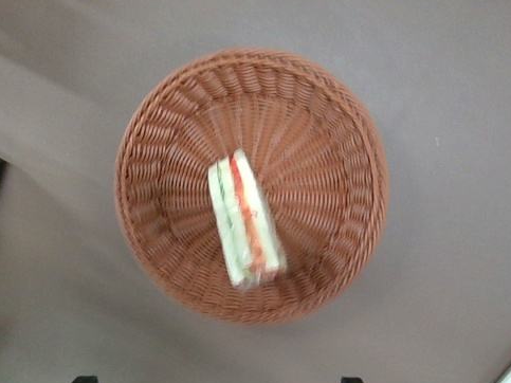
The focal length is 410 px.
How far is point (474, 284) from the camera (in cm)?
49.3
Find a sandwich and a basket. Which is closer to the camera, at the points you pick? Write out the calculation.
Sandwich: at (245, 223), depth ~ 40.5 cm
Basket: at (335, 149), depth ~ 45.4 cm
Comparison: 40.5 < 45.4
Closer: sandwich
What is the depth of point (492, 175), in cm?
45.8
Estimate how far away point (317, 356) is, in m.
0.537
